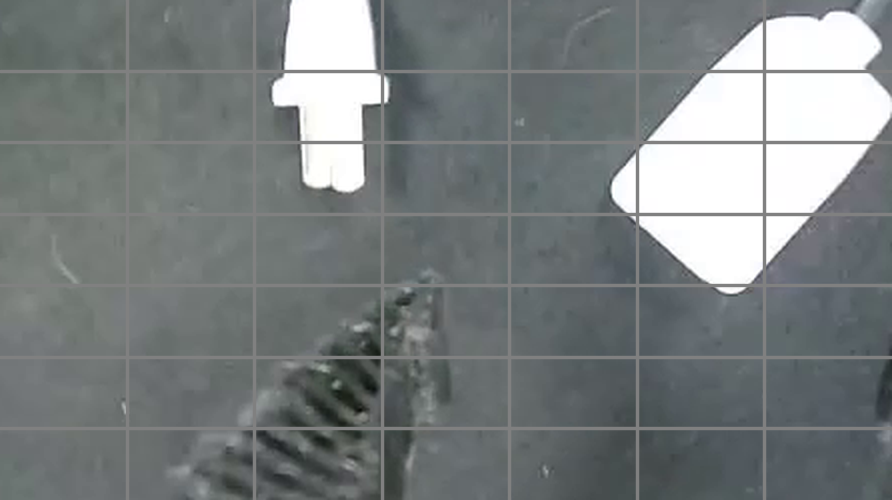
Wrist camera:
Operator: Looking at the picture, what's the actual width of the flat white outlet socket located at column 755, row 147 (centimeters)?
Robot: 3.4 cm
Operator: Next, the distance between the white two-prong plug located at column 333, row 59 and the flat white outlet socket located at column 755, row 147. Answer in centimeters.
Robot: 8.2 cm
